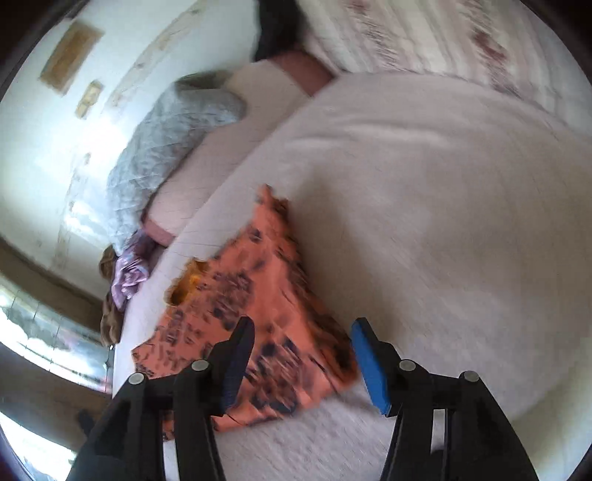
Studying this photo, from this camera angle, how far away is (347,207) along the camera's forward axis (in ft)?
0.763

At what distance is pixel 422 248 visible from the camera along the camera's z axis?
6.29 inches

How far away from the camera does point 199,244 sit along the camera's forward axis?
1.552 feet

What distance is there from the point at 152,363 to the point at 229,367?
0.398m

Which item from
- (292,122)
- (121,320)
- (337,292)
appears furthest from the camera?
(121,320)

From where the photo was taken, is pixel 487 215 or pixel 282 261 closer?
pixel 487 215

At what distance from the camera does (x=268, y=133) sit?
57.2 cm

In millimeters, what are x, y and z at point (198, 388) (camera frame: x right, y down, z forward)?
(-34, 43, 61)

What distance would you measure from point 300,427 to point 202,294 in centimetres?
22.9

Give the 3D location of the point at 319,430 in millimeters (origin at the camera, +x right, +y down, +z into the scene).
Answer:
(15, 134, 141)

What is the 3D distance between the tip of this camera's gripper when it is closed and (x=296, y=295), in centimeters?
5.0

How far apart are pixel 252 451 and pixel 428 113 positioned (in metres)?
0.436

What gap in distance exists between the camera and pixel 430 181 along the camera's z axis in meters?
0.177

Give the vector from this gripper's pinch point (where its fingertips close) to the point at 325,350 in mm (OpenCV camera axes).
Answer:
(16, 25, 15)

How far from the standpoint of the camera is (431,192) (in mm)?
173

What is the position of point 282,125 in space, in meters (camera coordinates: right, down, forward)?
(-0.045, -0.342, 0.516)

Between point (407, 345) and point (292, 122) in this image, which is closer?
point (407, 345)

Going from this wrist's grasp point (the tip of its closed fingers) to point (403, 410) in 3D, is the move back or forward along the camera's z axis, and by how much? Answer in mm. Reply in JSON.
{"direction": "back", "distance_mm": 77}

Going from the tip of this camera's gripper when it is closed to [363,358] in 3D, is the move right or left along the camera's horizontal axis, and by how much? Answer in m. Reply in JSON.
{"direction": "right", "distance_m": 0.027}

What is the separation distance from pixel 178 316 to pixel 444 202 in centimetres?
40.0

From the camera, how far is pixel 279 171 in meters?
0.378

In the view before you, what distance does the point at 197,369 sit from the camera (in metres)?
0.070

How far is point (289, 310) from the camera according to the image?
174 millimetres

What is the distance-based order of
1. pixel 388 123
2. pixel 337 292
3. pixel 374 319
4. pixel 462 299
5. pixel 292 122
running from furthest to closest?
pixel 292 122 > pixel 388 123 > pixel 337 292 > pixel 374 319 > pixel 462 299

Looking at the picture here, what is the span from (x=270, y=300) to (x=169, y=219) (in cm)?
65.3

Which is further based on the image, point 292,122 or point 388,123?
point 292,122

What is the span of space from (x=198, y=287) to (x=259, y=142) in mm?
456
